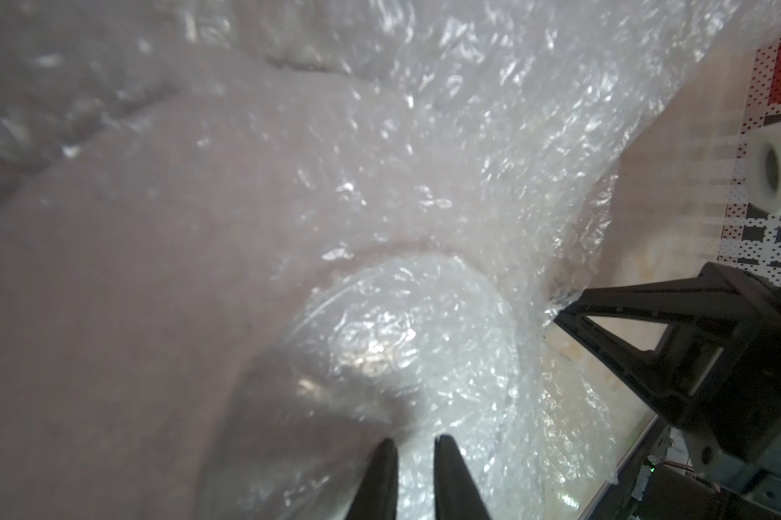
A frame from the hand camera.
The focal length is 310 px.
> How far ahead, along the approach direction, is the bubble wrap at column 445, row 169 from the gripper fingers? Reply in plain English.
Approx. 0.038 m.
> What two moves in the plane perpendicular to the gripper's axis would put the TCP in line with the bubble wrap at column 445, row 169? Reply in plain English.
You'd move 0.010 m right and 0.072 m up.
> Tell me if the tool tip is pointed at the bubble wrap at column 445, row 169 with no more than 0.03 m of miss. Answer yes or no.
no
